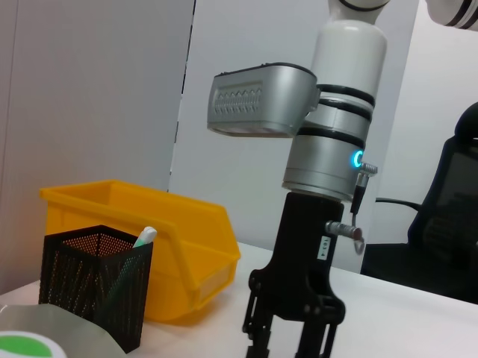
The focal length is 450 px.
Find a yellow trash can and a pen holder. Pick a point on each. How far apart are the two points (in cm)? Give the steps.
Yellow trash can: at (196, 253), depth ≈ 61.3 cm
Pen holder: at (95, 276), depth ≈ 38.8 cm
Gap in the image plane ≈ 7.0 cm
Depth gap = 61.3 - 38.8 = 22.5 cm
Straight-line distance = sqrt(gap in the image plane^2 + depth gap^2) = sqrt(7.0^2 + 22.5^2) = 23.6 cm
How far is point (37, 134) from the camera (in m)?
0.574
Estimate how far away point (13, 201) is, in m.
0.558
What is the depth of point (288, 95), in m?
0.295
